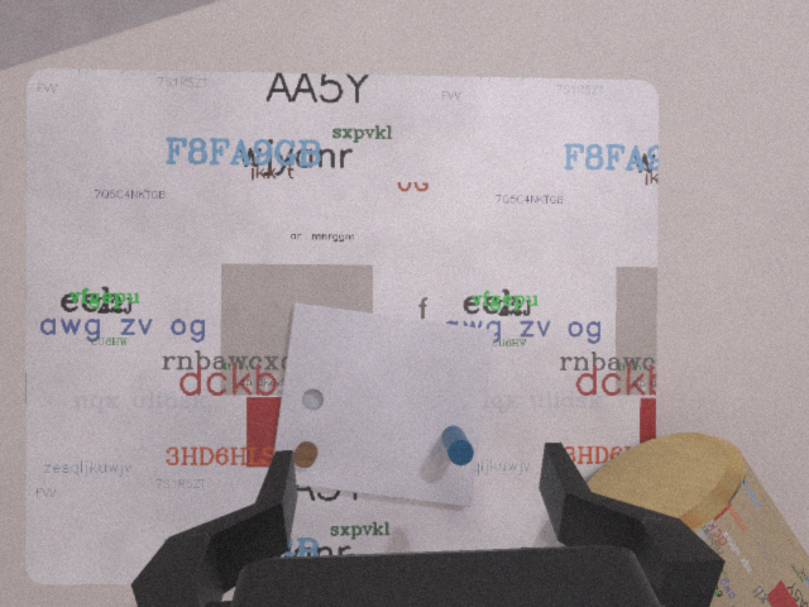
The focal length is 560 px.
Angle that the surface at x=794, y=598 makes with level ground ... 22°
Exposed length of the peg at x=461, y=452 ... 0.027 metres
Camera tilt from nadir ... 2°
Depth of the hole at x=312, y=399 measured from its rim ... 0.007 metres
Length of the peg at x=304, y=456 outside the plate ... 0.007 metres
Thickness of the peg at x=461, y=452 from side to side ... 0.011 metres
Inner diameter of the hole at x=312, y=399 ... 0.010 metres
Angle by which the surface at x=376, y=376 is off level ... 0°
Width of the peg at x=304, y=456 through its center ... 0.010 metres
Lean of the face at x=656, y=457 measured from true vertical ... 0°
